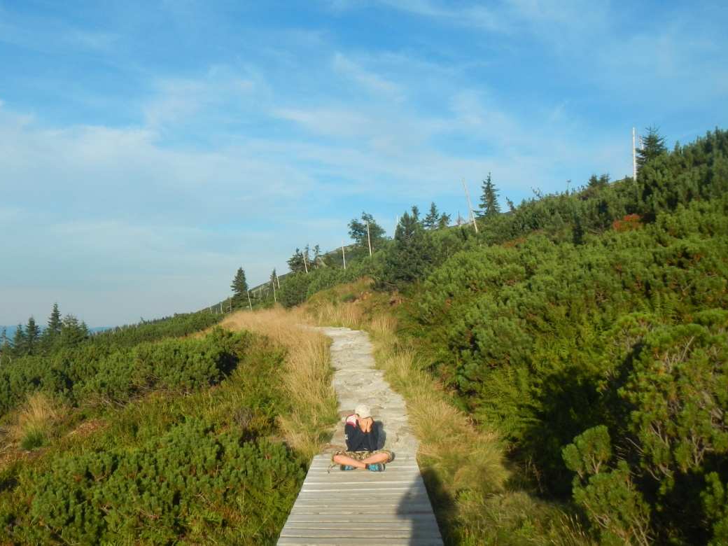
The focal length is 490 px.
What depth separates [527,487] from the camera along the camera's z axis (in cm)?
507

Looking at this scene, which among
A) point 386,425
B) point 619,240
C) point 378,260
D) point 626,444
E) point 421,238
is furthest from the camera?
point 378,260

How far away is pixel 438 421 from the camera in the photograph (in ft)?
20.9

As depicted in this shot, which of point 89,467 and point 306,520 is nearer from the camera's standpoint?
point 306,520

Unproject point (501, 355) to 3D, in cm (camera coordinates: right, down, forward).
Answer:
(167, 100, 613)

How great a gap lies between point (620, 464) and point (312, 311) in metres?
18.3

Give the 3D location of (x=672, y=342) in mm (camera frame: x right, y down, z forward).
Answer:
(1967, 447, 3289)

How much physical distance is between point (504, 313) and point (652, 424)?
3453 mm

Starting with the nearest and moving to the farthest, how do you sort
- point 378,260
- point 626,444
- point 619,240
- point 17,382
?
point 626,444, point 619,240, point 17,382, point 378,260

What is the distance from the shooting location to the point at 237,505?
16.0ft

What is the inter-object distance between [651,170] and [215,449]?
46.5 feet

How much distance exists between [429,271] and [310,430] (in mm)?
8852

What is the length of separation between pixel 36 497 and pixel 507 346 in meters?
5.39

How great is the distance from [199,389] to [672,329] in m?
7.60

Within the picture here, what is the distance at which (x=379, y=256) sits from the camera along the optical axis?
2596 cm

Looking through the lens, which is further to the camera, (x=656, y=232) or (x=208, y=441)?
(x=656, y=232)

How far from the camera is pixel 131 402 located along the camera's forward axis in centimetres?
853

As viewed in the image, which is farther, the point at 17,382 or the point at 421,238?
the point at 421,238

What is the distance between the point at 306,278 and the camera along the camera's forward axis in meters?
41.7

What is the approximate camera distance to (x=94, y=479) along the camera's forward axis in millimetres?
5194

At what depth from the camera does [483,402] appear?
617 centimetres

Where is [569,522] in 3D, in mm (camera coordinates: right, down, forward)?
(1482, 1811, 3677)

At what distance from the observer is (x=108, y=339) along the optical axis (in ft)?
95.2
